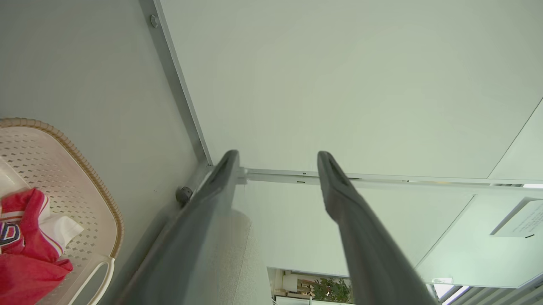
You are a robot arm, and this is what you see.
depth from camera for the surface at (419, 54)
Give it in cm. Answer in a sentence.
In camera coordinates, the surface at (419, 54) has a depth of 52.8 cm.
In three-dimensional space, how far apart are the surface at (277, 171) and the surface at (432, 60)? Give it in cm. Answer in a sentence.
The estimated distance from the surface at (432, 60) to the surface at (277, 171) is 62.1 cm.
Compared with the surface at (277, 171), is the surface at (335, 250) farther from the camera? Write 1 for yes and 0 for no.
1
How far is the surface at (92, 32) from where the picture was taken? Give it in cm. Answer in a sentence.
From the viewpoint of this photo, the surface at (92, 32) is 43.3 cm away.
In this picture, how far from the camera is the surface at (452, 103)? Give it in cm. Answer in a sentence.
The range from the camera to the surface at (452, 103) is 58.7 cm.
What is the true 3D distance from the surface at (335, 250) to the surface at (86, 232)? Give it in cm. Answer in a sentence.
As the crow flies, the surface at (335, 250) to the surface at (86, 232) is 115.4 cm.
